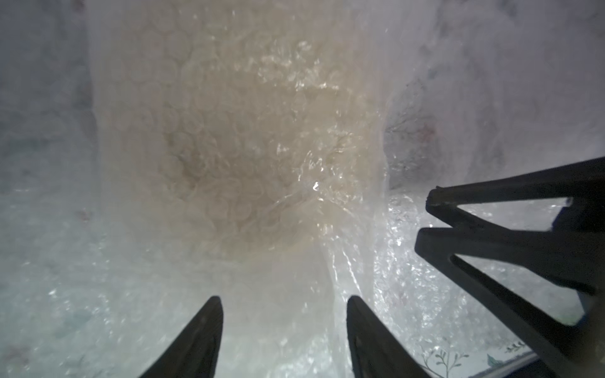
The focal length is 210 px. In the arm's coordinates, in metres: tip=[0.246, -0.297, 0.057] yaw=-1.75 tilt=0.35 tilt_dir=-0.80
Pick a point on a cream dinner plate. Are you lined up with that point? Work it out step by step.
Cream dinner plate: pixel (245, 147)
Going straight down, the gripper lands at: (277, 256)
Gap right in the picture ≈ -0.018 m
Gap up in the picture ≈ 0.066 m
Picture right, in the arm's axes = (cos(yaw), sin(yaw)) = (cos(-1.75), sin(-1.75)) = (-0.178, -0.984)
Picture up, in the arm's axes = (-sin(yaw), cos(yaw)) = (0.984, -0.178)
Move = gap right × picture right + gap up × picture up = -0.018 × (-0.178, -0.984) + 0.066 × (0.984, -0.178) = (0.068, 0.006) m
Goal = tip + move = (0.246, -0.297) + (0.068, 0.006) = (0.314, -0.291) m
Length of the move = √(0.068² + 0.006²) = 0.068 m
Lined up (within 0.02 m)? 0.068 ≥ 0.02, so no
